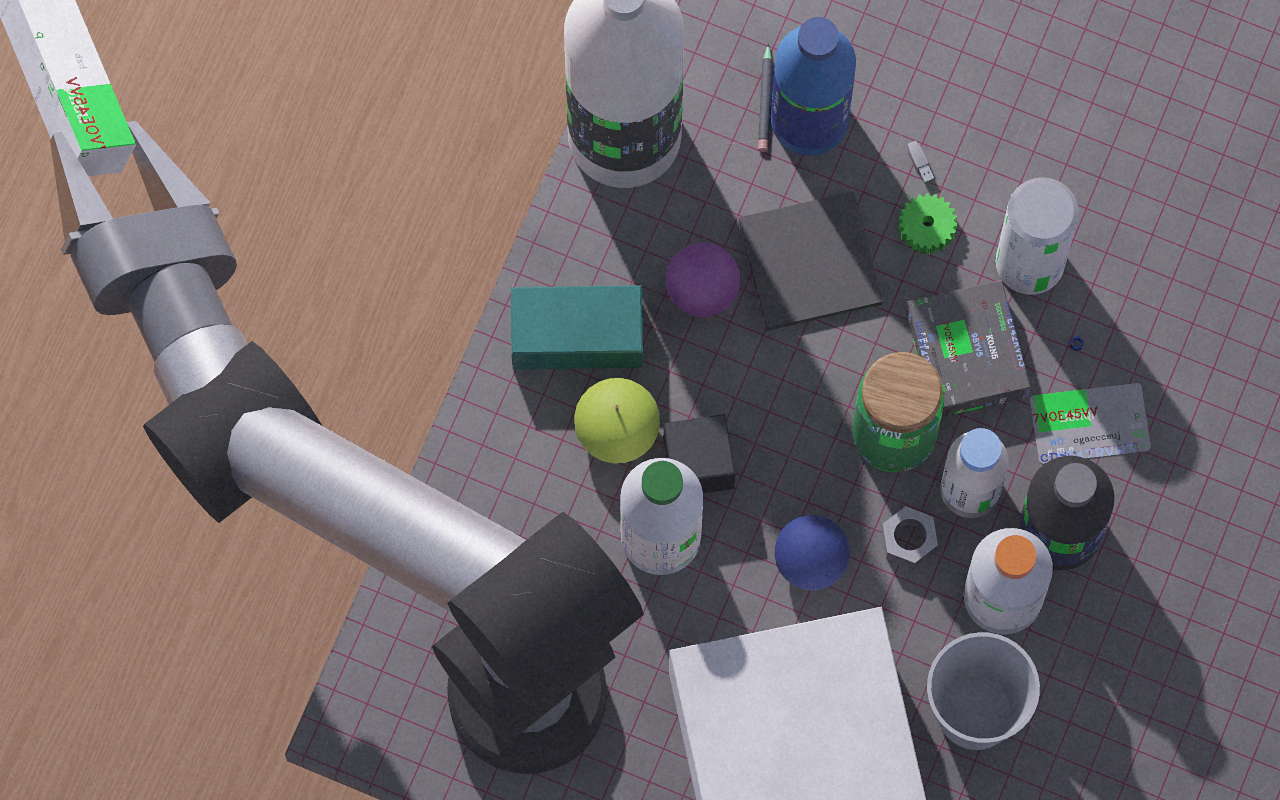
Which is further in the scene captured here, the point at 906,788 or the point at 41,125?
the point at 41,125

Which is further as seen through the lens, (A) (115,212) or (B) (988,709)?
(A) (115,212)

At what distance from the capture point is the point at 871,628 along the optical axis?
370.2 cm

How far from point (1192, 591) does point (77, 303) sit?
1.405 metres

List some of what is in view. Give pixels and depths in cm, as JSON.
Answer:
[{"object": "gear", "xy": [932, 215], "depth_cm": 385.4}, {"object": "pen", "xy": [765, 101], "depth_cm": 388.7}]

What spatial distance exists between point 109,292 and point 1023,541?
68.8 centimetres

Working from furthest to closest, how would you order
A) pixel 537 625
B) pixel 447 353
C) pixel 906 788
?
pixel 447 353, pixel 906 788, pixel 537 625

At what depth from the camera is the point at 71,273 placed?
15.756ft

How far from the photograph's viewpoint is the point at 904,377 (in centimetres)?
370.9

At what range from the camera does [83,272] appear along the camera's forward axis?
3.629 meters

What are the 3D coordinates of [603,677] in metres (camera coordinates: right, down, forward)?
(-0.027, 0.206, 3.738)

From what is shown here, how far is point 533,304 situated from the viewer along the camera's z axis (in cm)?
380.5

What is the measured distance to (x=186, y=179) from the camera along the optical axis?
3.693 m

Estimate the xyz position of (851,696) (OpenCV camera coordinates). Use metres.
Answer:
(0.155, 0.218, 3.688)

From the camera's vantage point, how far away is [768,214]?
3.862 metres

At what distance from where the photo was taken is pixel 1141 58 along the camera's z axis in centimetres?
390.6

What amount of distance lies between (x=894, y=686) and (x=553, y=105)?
1.289 m

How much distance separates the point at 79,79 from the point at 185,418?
0.300 metres
